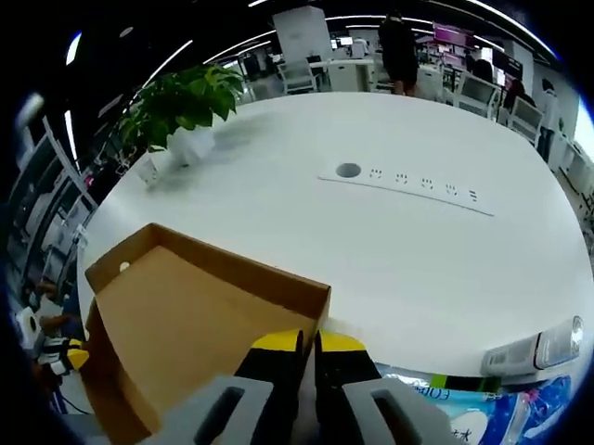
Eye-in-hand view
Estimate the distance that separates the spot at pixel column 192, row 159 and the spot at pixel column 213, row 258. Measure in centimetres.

About 44.2 centimeters, straight-line.

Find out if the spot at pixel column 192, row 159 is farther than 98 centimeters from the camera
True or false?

False

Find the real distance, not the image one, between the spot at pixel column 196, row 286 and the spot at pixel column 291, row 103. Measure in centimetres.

Approximately 73.8 centimeters.

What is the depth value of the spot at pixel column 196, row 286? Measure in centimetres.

The camera is 19.0 centimeters from the spot at pixel column 196, row 286.

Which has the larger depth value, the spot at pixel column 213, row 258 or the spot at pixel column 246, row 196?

That's the spot at pixel column 246, row 196.

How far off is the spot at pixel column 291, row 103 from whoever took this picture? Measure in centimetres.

The camera is 63.8 centimeters from the spot at pixel column 291, row 103.

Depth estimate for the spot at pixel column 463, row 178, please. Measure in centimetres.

Roughly 24.6 centimeters from the viewpoint.

